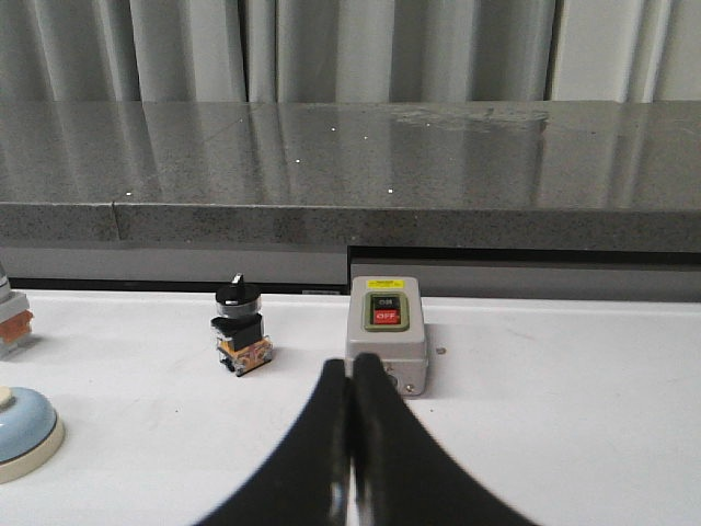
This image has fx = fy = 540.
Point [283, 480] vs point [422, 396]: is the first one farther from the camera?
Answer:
no
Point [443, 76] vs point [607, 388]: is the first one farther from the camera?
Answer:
yes
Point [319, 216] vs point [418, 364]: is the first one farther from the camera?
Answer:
yes
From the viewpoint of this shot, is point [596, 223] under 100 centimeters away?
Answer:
yes
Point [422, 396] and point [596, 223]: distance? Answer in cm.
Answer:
22.5 centimeters
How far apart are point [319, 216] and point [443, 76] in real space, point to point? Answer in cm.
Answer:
69.8 centimeters
